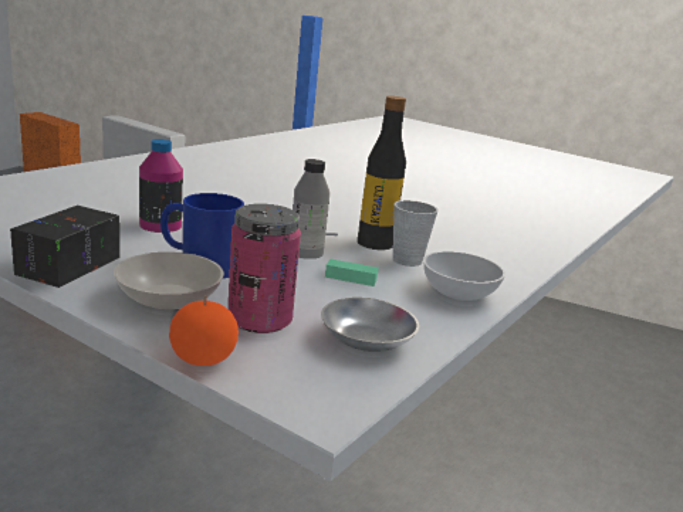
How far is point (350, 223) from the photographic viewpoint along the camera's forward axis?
1.182m

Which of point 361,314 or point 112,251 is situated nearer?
point 361,314

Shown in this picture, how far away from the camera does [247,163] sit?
1.483 meters

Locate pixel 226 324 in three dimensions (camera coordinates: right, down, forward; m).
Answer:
(-0.115, 0.068, 0.675)

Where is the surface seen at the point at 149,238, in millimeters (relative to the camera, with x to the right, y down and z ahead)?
(-285, -25, 1008)

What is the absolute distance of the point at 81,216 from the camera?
2.908 feet

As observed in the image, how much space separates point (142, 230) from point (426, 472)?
4.220ft

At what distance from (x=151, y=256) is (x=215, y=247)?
3.20 inches

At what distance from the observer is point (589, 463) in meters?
2.118

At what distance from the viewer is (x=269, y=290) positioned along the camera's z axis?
29.53 inches

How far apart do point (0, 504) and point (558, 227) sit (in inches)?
58.45

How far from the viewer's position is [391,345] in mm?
736

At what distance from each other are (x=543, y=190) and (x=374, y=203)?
653 millimetres

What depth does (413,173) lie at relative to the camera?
1.568 metres

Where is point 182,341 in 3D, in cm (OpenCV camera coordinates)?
(-15.6, 8.4, 66.3)

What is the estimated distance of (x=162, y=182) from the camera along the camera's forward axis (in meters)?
1.008

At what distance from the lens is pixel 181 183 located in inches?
40.72

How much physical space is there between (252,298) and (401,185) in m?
0.385

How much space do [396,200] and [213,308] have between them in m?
0.452

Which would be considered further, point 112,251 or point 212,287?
point 112,251
